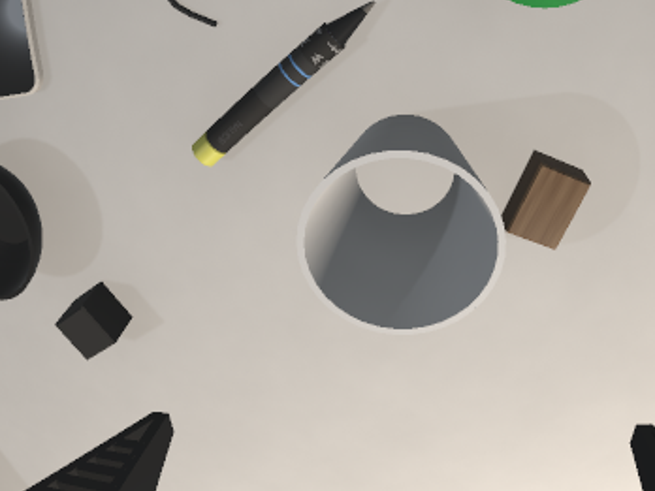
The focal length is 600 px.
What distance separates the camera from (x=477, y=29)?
27.3cm

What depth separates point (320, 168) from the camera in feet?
1.048

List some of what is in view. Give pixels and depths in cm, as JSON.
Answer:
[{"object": "cube", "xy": [95, 320], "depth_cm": 35.4}, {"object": "block", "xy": [544, 200], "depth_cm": 28.7}, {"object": "cup", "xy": [401, 232], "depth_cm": 30.8}, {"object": "marker", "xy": [277, 85], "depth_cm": 28.5}]

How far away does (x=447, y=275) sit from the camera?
0.267 m

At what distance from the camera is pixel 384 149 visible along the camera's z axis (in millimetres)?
218

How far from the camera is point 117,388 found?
0.423 m

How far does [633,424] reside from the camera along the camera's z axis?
38.0 centimetres

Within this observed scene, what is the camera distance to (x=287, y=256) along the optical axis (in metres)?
0.348

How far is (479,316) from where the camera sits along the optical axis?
0.351 metres
